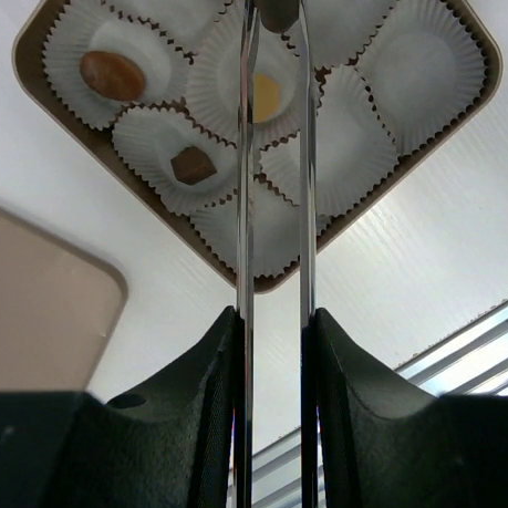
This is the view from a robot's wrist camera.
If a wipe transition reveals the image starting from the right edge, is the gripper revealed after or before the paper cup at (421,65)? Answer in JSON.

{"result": "after"}

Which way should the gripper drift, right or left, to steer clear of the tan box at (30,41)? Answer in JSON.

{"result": "right"}

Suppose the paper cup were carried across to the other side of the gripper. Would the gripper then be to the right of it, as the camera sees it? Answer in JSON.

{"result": "yes"}

